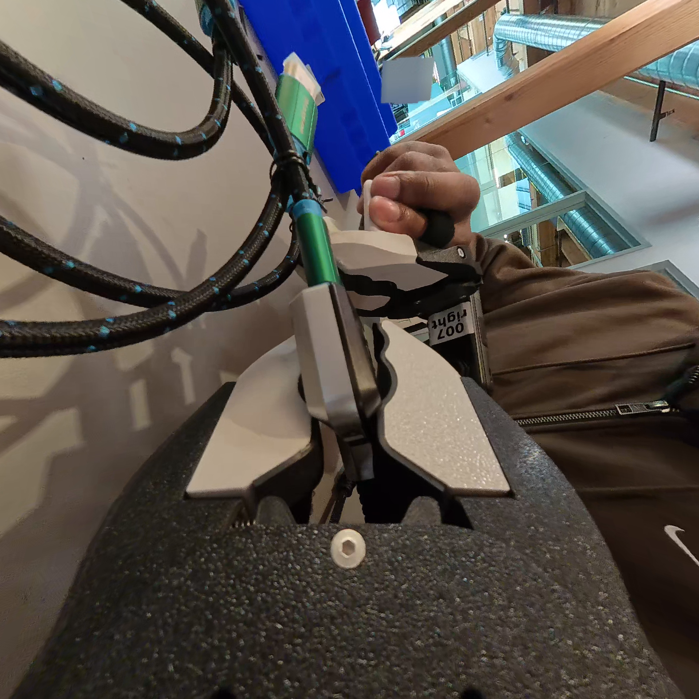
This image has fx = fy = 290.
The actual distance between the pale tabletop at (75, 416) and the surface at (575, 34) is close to 4.30 m.
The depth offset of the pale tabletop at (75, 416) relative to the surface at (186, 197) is -0.08 m.
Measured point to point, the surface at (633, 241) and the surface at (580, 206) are 0.79 m apart.
